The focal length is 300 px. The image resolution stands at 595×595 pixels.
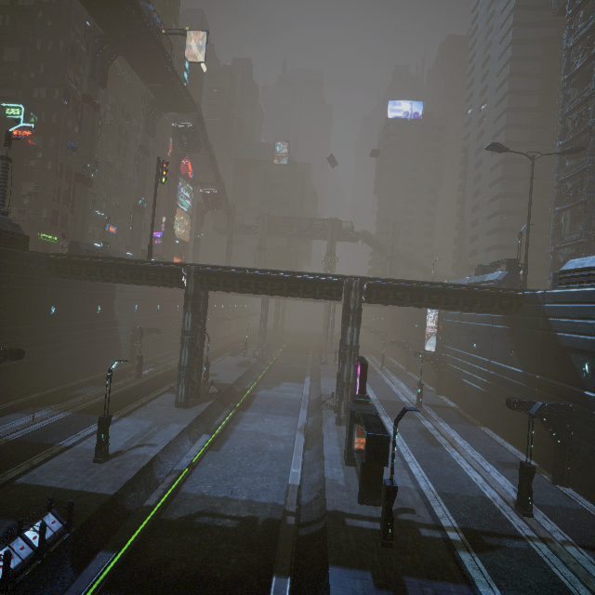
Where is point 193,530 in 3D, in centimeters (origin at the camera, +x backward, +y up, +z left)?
(-1362, -1066, 474)

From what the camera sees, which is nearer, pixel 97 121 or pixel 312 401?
pixel 312 401

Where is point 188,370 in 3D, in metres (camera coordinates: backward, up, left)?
(-24.92, -6.11, 9.15)

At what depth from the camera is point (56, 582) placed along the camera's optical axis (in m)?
10.4

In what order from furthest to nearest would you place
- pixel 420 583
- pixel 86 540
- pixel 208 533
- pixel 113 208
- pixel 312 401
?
pixel 113 208
pixel 312 401
pixel 208 533
pixel 86 540
pixel 420 583

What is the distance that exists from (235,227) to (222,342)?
1116 inches

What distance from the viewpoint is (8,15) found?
1462 inches

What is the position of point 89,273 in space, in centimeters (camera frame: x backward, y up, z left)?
(-2562, 204, 1790)

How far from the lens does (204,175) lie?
193 feet

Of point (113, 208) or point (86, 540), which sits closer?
point (86, 540)

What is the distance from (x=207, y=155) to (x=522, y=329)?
180 feet

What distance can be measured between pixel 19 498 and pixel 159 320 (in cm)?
3302

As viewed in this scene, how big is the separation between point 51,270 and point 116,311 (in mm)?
10108

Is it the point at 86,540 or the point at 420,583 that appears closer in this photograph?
the point at 420,583

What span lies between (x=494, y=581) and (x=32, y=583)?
16158mm

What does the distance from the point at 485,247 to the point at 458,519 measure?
173 feet

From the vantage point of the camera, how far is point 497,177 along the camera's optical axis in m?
52.8

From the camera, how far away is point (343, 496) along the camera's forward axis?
49.8 feet

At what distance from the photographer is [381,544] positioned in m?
12.1

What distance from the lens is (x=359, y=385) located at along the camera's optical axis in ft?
66.0

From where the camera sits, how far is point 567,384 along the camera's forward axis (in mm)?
18859

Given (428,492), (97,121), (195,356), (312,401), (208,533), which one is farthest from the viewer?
(97,121)

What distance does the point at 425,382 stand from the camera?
4169 centimetres
